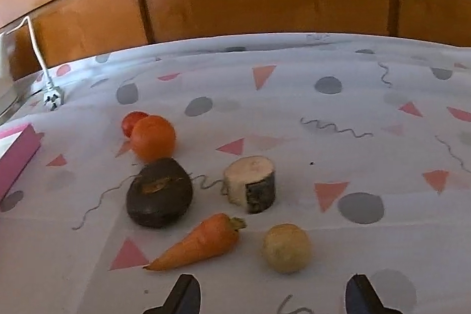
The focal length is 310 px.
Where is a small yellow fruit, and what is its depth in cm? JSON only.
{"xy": [285, 244], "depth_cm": 15.6}
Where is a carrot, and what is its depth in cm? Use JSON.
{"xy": [216, 235], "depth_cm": 16.6}
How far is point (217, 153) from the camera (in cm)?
24.9
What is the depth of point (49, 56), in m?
0.43
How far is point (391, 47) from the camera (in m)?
0.39
